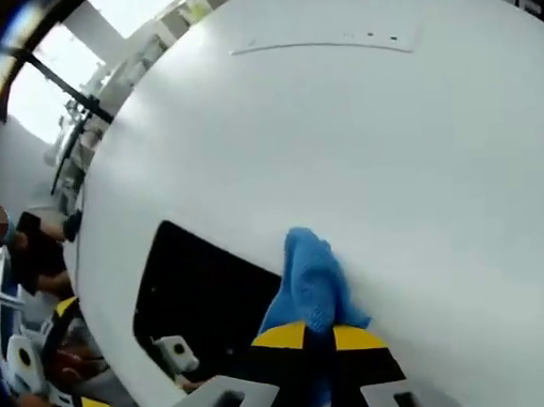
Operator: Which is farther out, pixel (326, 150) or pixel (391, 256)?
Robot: pixel (326, 150)
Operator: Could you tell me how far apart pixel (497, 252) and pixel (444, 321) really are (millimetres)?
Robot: 69
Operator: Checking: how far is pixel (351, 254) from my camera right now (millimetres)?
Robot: 153
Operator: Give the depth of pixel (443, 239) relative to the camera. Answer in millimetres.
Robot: 126
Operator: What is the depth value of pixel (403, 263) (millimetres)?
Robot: 134
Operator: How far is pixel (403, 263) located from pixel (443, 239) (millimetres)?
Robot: 36
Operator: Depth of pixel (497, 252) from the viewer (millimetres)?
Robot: 101
